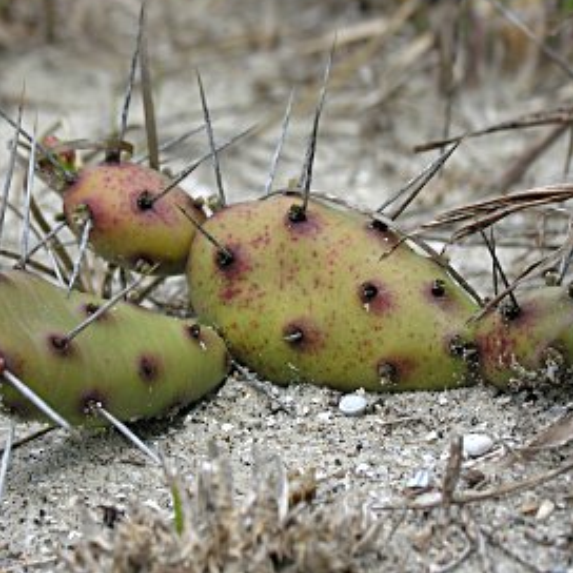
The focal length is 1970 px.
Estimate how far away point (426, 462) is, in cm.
27.5
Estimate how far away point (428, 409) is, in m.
0.287
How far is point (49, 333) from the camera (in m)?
0.270
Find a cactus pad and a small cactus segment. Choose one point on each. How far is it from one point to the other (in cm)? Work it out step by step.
Cactus pad: at (329, 298), depth ≈ 28.9 cm
Small cactus segment: at (45, 350), depth ≈ 26.8 cm
Difference in the image plane ≈ 4.0 cm
Depth difference = 28.9 - 26.8 = 2.1 cm
Straight-line distance = √(difference in the image plane² + depth difference²) = √(4.0² + 2.1²) = 4.5 cm
